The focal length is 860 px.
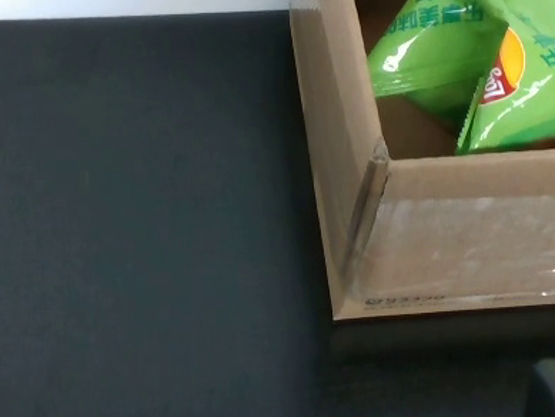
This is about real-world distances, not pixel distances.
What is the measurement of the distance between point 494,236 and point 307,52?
0.168 metres

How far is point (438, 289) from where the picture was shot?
0.407 metres

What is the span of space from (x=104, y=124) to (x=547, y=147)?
26.1cm

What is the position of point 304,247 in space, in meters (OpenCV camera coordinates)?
(0.015, 0.022, 0.471)

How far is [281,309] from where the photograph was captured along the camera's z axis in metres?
0.450

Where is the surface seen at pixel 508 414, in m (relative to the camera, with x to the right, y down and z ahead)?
(0.112, 0.101, 0.426)

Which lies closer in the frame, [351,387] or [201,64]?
[351,387]

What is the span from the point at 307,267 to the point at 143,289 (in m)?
0.088

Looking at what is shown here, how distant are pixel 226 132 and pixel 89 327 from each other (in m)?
0.145

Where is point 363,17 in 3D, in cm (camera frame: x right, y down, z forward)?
(5.3, -11.9, 53.8)

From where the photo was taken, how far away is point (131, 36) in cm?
54.9

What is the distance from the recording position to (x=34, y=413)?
41.2 cm

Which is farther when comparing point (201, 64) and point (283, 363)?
point (201, 64)

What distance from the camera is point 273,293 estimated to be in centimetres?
45.5

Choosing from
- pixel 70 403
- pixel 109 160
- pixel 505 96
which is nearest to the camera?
pixel 505 96

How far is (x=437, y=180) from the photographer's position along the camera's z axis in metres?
0.322

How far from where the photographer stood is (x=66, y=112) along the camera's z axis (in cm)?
51.3

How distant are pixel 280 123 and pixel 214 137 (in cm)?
4.1

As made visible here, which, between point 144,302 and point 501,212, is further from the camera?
point 144,302

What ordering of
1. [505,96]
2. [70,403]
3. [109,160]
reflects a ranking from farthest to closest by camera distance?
[109,160] > [70,403] > [505,96]

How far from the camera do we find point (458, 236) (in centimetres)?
36.0

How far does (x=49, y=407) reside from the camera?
1.360ft
